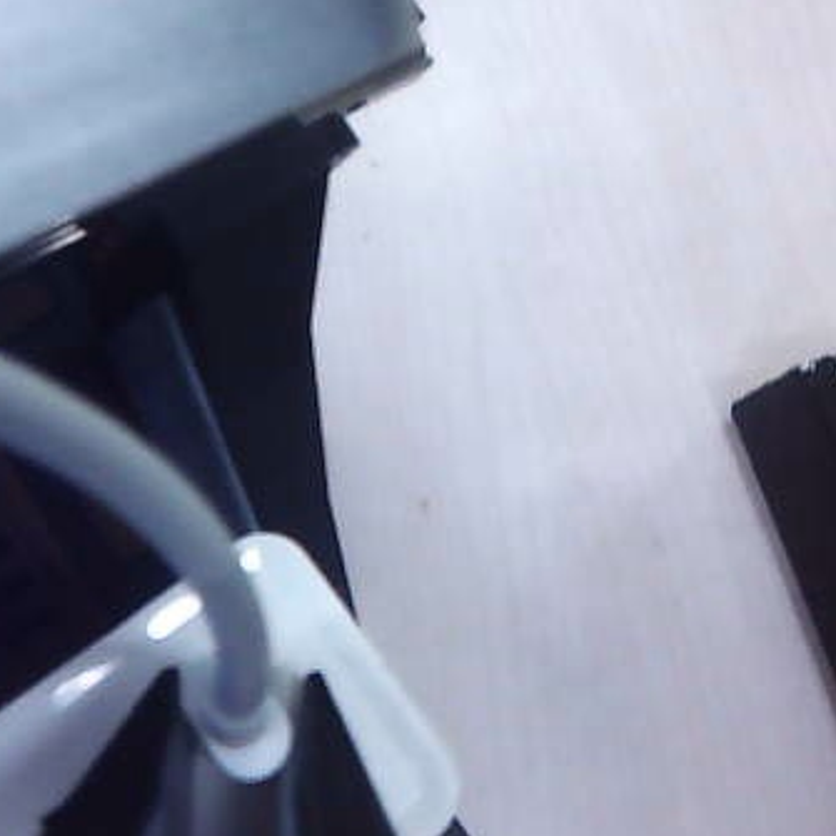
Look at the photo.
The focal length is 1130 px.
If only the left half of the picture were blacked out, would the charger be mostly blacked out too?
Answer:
yes
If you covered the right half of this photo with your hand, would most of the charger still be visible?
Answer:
yes
